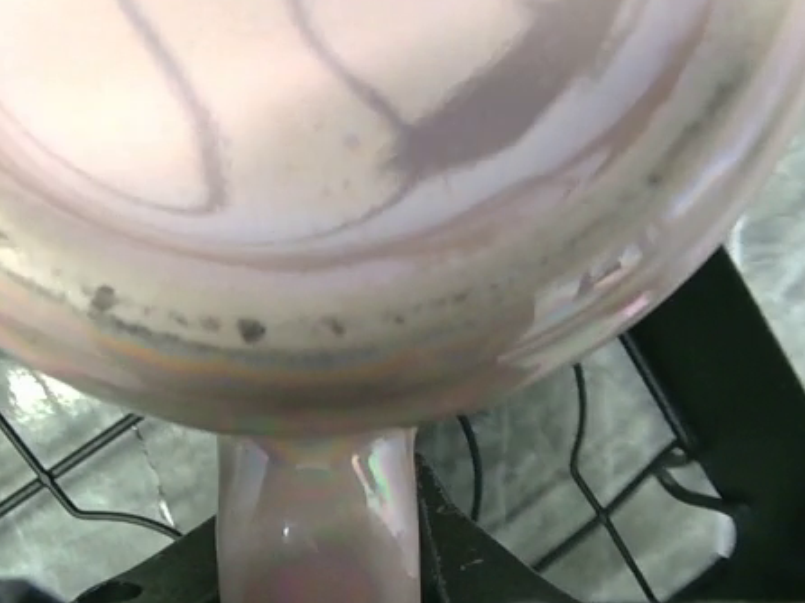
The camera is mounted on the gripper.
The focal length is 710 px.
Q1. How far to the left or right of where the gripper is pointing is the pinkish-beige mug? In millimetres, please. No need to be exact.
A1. Looks like 2 millimeters left.

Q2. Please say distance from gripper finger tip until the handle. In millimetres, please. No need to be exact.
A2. I'd put it at 77 millimeters.

